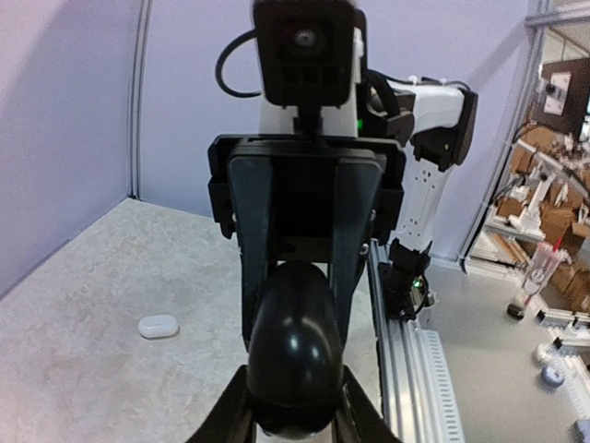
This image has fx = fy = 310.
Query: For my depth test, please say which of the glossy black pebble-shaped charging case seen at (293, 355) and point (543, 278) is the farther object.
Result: Point (543, 278)
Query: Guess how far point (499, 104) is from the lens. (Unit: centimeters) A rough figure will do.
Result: ~66 centimeters
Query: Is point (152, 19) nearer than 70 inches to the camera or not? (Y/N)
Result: Y
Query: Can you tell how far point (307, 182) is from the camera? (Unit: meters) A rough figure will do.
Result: ~0.15 meters
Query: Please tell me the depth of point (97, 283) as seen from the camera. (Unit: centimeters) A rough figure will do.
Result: ~53 centimeters
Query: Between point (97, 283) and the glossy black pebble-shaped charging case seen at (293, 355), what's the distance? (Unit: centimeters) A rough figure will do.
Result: ~61 centimeters
